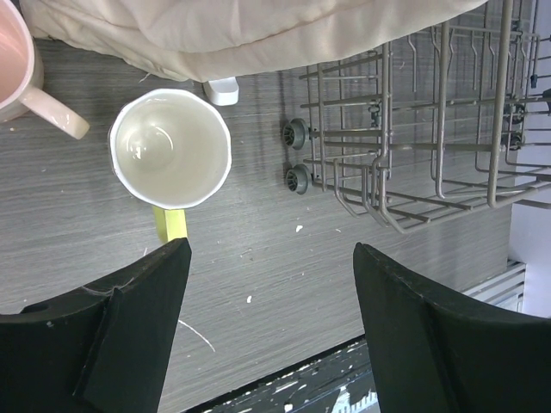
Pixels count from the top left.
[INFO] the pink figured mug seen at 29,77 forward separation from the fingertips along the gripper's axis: 11.0 cm
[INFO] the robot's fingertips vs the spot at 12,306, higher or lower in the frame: higher
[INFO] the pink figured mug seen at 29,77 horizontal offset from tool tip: 15.0 cm to the left
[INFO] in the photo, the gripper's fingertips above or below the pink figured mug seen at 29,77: below
